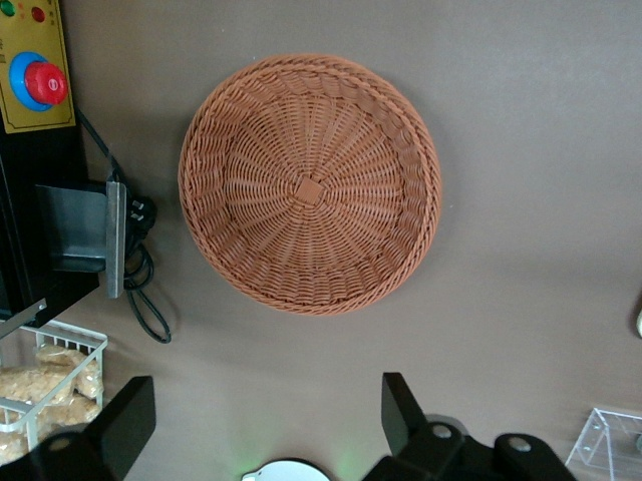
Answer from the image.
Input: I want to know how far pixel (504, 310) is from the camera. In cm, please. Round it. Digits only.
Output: 50
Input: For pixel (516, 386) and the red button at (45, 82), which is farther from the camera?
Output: pixel (516, 386)
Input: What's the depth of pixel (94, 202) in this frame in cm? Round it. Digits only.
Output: 46
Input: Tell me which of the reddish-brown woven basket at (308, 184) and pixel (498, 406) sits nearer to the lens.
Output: reddish-brown woven basket at (308, 184)
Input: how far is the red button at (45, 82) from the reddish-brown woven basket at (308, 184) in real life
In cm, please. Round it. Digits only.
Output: 29
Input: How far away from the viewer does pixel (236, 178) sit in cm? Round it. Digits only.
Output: 47
